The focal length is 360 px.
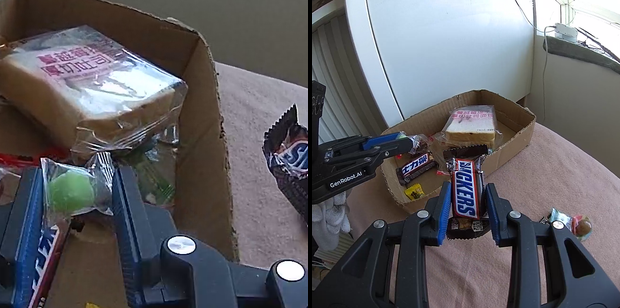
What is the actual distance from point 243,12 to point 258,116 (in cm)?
49.3

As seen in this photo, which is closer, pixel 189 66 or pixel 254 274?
pixel 254 274

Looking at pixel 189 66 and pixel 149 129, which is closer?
pixel 149 129

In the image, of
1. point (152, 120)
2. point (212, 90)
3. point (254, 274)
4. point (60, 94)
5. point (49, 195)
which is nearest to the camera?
point (254, 274)

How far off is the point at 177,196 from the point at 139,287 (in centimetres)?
17.0

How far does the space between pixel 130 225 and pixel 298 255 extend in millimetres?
209

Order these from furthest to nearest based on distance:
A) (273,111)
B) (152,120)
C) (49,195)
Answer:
(273,111), (152,120), (49,195)

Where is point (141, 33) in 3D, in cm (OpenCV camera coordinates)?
(-1.0, -10.4, 30.2)

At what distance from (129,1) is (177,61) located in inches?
18.11

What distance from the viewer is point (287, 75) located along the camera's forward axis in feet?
2.919

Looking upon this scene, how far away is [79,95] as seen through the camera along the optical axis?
0.659 ft

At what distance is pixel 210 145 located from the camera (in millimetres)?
230

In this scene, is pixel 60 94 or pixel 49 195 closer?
pixel 49 195

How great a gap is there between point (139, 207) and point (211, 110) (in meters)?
0.154

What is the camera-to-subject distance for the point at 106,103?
0.203 metres

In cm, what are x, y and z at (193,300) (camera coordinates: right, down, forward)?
(0.9, 3.0, 7.1)

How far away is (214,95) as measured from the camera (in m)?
0.246

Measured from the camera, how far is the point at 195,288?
0.073 metres

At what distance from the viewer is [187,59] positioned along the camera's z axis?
313mm

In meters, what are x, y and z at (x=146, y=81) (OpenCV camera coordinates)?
(-0.005, -0.047, 0.231)

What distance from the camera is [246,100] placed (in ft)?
1.195

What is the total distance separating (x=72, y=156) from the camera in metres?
0.183
